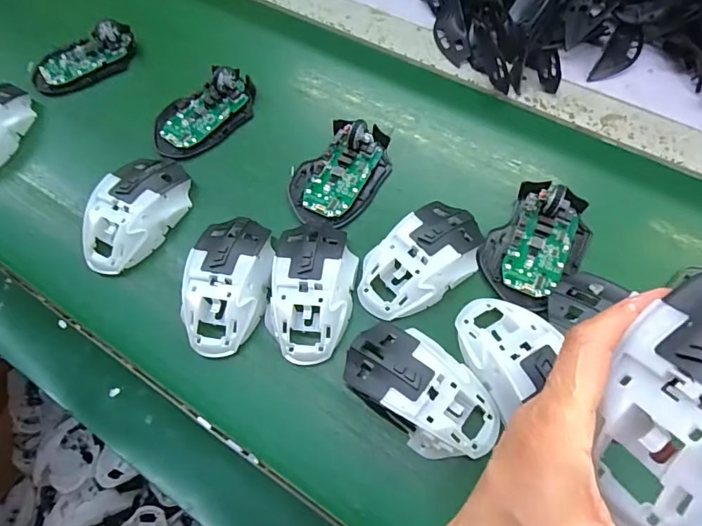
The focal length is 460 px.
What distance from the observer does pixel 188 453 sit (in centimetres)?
32.8

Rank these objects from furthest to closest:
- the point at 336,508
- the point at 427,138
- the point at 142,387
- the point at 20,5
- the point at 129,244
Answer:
the point at 20,5 > the point at 427,138 > the point at 129,244 > the point at 142,387 > the point at 336,508

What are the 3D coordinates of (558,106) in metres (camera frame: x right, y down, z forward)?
(0.206, -0.155, 0.455)

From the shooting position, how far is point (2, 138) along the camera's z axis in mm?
453

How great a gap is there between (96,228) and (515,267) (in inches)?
13.87

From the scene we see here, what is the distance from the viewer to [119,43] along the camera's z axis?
511mm

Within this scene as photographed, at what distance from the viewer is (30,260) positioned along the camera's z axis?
0.403 meters

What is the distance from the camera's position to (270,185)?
0.427m

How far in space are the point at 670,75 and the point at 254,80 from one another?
42.8 centimetres

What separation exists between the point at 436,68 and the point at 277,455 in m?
0.406

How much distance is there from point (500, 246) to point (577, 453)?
244mm

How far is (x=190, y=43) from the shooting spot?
0.522 metres

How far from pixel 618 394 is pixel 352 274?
8.90 inches

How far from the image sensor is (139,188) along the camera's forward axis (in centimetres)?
39.7

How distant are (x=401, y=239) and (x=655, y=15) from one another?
1.194 ft

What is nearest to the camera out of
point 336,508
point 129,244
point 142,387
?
point 336,508

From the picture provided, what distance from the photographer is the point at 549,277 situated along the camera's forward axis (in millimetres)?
369

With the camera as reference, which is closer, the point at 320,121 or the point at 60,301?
the point at 60,301

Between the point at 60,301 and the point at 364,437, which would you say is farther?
the point at 60,301

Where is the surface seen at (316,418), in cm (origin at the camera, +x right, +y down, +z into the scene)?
(-2.6, 11.6, 34.4)

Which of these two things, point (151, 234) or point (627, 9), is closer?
point (151, 234)

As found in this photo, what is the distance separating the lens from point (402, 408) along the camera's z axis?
0.306 meters

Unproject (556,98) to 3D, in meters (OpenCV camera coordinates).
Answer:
(0.206, -0.165, 0.459)
